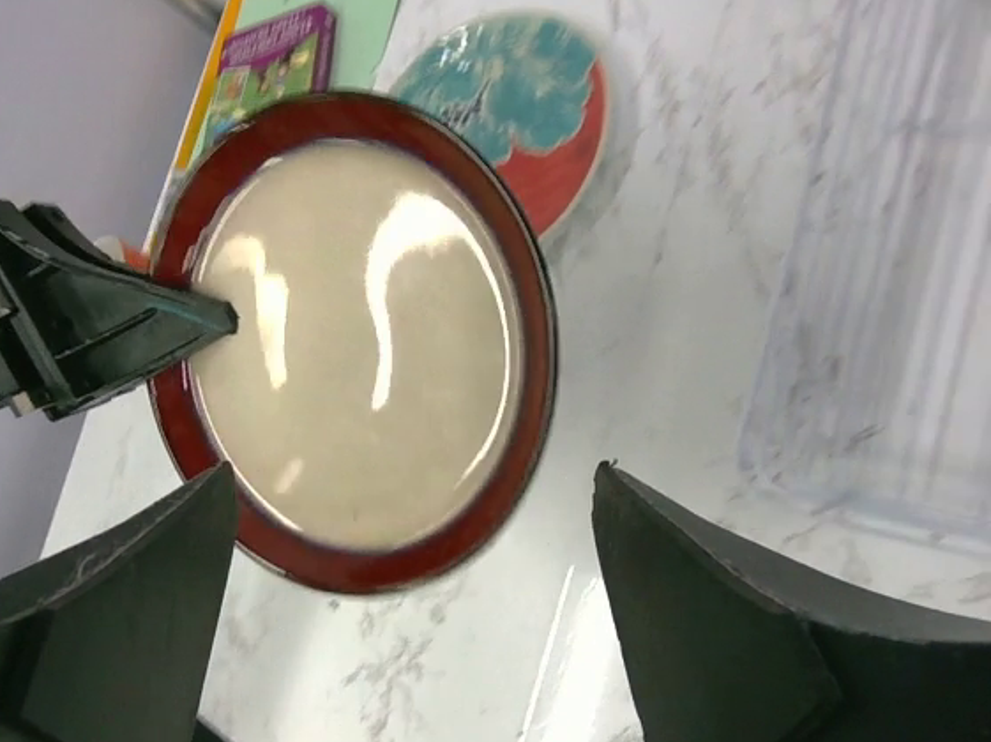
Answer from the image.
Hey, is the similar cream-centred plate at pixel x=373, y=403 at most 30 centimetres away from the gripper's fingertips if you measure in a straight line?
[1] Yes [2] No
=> 1
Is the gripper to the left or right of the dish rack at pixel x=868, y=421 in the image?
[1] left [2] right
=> 1
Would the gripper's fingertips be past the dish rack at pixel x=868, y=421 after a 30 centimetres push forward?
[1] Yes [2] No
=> 1
